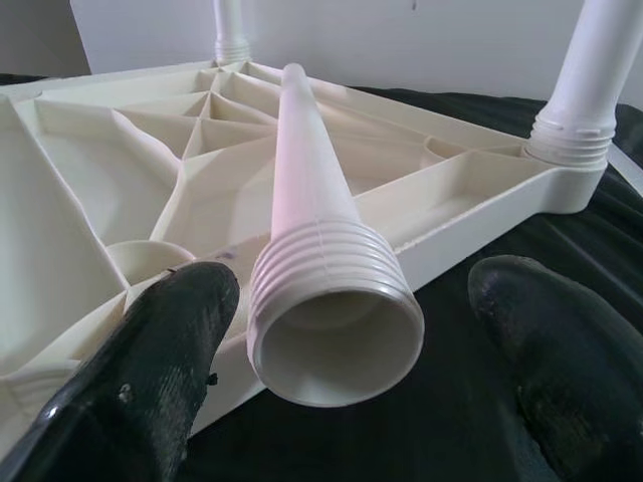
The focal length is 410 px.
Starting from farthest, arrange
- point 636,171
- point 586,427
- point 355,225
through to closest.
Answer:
point 636,171
point 355,225
point 586,427

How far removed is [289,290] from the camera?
0.330 ft

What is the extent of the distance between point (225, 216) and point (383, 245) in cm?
18.2

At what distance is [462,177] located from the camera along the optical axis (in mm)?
308

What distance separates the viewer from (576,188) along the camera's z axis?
28.6 cm

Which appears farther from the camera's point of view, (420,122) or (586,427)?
(420,122)

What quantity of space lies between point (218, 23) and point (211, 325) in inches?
23.74

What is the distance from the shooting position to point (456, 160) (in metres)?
0.296

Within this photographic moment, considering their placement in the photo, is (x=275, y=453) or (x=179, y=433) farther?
(x=275, y=453)

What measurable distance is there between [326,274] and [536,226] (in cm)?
24.4

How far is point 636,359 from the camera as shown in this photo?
60 mm

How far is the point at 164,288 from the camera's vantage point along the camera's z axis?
77 mm

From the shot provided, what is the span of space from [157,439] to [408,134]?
323 mm

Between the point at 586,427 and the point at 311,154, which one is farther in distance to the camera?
the point at 311,154

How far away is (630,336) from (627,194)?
0.326 meters

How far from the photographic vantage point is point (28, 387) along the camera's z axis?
0.131m

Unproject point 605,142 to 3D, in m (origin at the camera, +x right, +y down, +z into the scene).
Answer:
(0.191, -0.062, 0.270)

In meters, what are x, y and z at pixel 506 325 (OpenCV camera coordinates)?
(0.039, 0.019, 0.084)

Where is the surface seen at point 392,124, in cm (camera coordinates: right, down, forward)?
(6.3, -9.8, 35.8)

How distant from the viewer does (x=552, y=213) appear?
303 mm

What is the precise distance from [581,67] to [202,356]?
29.7 centimetres

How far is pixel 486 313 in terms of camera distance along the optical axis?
0.093m

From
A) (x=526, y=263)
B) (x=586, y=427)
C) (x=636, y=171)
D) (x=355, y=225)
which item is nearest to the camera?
(x=586, y=427)
